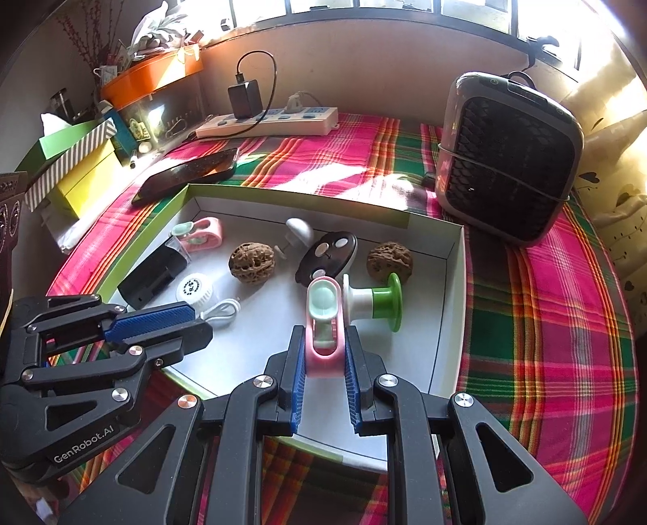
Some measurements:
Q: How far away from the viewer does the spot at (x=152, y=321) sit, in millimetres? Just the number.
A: 113
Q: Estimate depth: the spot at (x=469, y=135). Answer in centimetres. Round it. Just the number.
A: 14
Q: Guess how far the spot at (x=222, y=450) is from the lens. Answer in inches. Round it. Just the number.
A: 2
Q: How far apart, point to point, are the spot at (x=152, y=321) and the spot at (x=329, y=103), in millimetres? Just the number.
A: 476
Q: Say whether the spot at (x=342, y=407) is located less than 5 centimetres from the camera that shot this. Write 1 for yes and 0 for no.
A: 0
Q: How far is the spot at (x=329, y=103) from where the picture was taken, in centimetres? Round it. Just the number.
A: 41
